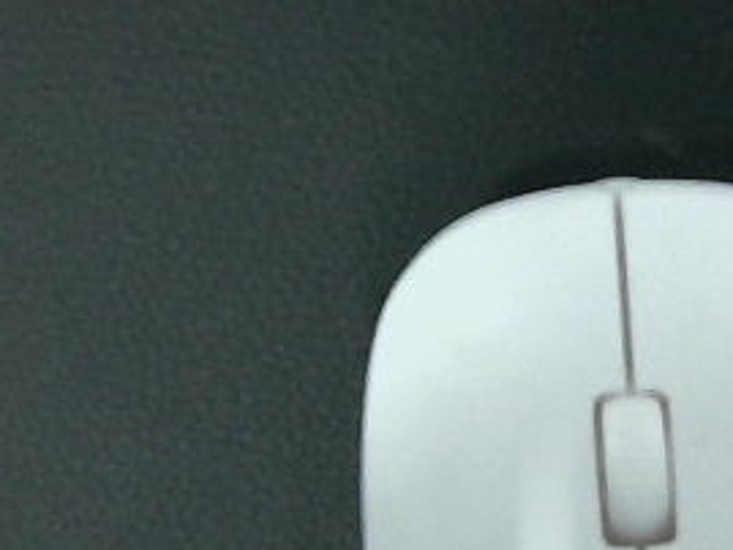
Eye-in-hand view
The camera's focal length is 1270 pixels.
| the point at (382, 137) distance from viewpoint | 145 mm |
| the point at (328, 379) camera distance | 154 mm |
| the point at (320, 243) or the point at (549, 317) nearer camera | The point at (549, 317) |
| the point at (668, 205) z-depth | 128 mm |
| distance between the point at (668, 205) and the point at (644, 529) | 34 mm |
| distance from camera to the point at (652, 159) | 141 mm |
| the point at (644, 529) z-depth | 129 mm |
